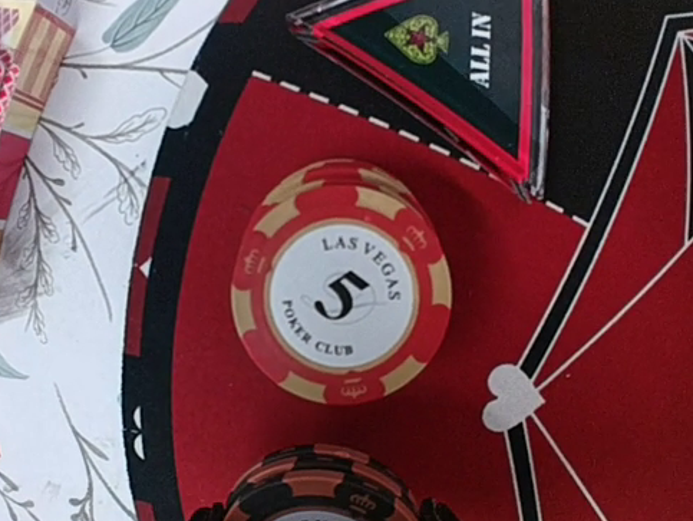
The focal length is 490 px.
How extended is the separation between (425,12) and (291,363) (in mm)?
84

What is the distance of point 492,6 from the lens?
0.339 feet

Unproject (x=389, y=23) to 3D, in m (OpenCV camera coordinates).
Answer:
(0.011, -0.055, 0.105)

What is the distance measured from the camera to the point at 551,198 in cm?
10.8

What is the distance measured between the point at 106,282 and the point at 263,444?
0.186 ft

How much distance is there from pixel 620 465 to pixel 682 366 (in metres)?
0.031

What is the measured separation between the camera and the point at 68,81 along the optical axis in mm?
114

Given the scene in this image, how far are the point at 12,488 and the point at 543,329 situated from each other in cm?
16.0

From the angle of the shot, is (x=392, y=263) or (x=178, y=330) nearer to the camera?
(x=392, y=263)

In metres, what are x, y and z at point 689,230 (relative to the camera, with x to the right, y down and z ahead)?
(0.090, -0.009, 0.107)

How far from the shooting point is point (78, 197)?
11.4cm

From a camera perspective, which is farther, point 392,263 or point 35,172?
point 35,172

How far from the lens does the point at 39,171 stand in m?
0.115

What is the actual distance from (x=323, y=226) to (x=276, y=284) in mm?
13

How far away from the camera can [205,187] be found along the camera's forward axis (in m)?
0.111

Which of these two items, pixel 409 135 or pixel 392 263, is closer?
pixel 392 263

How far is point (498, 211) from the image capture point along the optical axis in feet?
0.357

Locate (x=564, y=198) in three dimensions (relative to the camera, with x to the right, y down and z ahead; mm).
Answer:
(52, -15, 108)

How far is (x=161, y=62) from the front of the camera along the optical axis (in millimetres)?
113

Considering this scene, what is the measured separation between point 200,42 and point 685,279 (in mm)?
139

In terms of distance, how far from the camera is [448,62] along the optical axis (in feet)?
0.342
